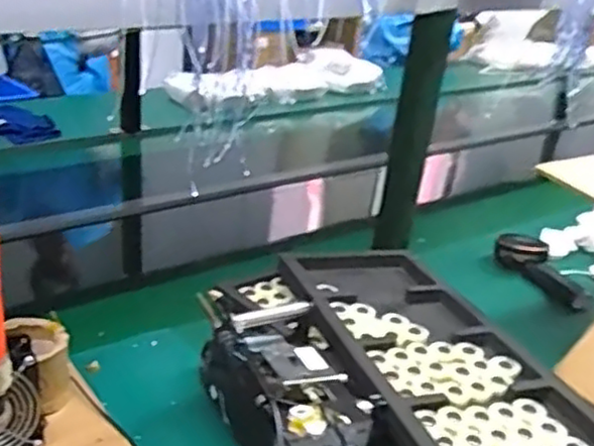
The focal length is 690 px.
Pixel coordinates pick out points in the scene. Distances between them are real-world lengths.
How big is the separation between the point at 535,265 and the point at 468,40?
1.68m

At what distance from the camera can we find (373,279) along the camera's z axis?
983 mm

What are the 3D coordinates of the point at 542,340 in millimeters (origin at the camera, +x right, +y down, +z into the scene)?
(341, 170, 1000)

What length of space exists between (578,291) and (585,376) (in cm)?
31.0

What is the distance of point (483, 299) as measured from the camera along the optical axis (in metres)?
1.11

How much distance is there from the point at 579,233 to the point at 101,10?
0.92 meters

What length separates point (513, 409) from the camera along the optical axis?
2.462 ft

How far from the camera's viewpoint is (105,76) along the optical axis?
205.3 cm

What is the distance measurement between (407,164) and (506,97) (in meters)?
1.77

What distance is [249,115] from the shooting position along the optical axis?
1.92m

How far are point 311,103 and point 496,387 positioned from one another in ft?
4.43

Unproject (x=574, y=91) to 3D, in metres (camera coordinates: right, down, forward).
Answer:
(0.988, -0.458, 2.697)

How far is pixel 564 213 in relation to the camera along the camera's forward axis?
136.2 cm

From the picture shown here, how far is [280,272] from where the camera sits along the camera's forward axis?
986mm

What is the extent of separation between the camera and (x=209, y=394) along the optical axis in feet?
2.49

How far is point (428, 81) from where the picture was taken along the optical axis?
1.01 metres

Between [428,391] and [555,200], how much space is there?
79.0 cm

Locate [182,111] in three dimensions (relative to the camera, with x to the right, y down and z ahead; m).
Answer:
(-0.311, -0.290, 1.861)
